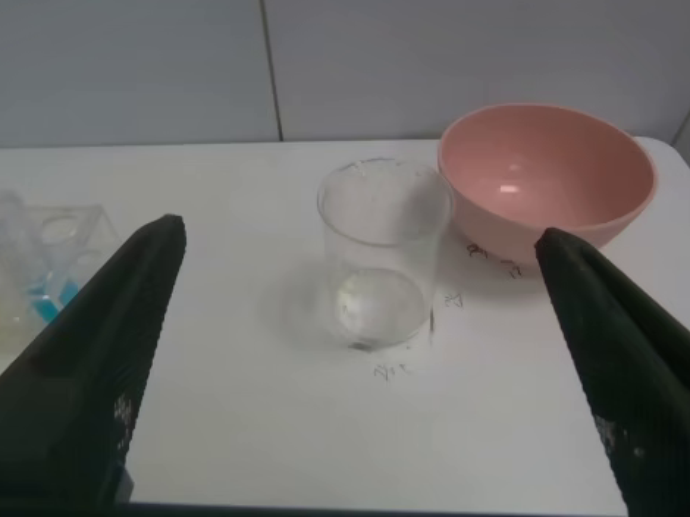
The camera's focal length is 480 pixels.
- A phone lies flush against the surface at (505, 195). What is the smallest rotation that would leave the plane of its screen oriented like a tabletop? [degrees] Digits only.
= 28
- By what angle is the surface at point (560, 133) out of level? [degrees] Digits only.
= 65
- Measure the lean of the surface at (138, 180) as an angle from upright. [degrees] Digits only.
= 90
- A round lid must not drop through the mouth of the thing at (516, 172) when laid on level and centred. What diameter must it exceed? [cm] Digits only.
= 14.4
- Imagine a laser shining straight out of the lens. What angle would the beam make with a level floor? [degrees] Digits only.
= 48
